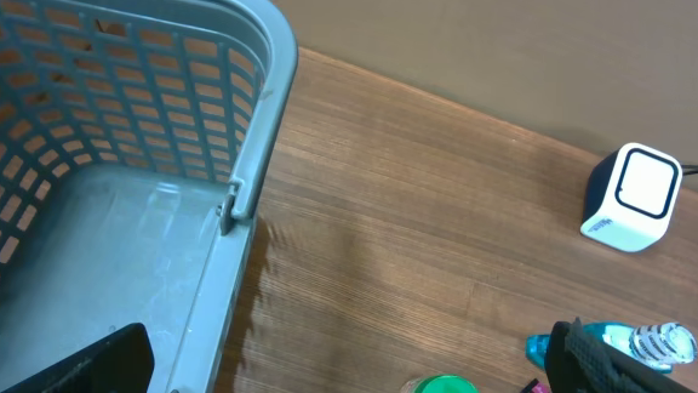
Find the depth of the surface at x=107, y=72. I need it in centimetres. The surface at x=107, y=72 sits about 33.7 centimetres away.
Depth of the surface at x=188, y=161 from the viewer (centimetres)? Maybe 44.8 centimetres.
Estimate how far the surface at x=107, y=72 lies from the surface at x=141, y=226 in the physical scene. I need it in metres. My estimate is 0.188 metres.
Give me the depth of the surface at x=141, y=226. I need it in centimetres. It's about 45.5 centimetres away.
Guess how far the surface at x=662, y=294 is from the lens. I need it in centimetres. It's 52.5 centimetres away.
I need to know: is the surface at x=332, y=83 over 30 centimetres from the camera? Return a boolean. True
